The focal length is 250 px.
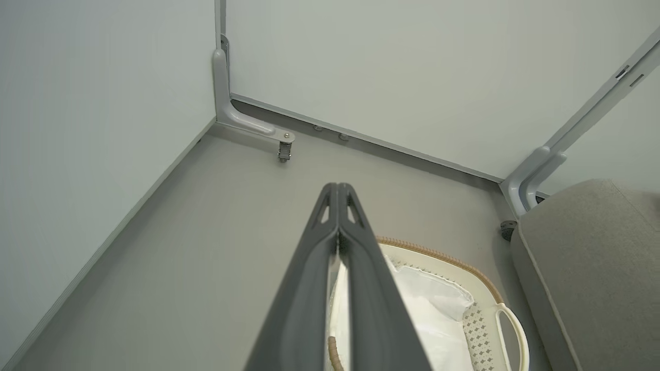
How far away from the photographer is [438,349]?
42.3 centimetres

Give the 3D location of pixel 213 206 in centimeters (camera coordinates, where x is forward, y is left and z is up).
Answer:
(56.9, 26.7, -7.1)

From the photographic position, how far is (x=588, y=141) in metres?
0.704

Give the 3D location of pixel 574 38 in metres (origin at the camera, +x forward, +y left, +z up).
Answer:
(0.541, -0.558, 0.313)

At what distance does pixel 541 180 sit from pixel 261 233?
0.882m

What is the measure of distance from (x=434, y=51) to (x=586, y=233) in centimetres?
50.2

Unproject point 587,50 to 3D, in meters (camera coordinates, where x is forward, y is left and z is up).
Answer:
(0.552, -0.602, 0.294)

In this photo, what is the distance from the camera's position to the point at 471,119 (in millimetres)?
706

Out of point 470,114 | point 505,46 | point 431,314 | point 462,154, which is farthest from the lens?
point 462,154

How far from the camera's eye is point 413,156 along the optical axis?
906mm

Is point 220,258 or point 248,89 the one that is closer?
point 220,258

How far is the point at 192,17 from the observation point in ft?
1.406

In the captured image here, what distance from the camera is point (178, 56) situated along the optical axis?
42.5 centimetres

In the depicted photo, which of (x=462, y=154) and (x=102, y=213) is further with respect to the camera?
(x=462, y=154)

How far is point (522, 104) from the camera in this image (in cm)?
65.9

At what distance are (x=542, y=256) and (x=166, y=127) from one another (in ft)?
2.704

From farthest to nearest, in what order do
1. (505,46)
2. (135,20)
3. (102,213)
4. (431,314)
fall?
(505,46) → (431,314) → (102,213) → (135,20)

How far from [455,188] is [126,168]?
2.897 feet

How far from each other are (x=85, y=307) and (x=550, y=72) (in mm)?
1078

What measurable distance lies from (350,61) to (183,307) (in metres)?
0.645

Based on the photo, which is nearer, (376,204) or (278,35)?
(278,35)

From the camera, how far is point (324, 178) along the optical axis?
0.721 metres

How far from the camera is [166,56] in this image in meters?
0.396
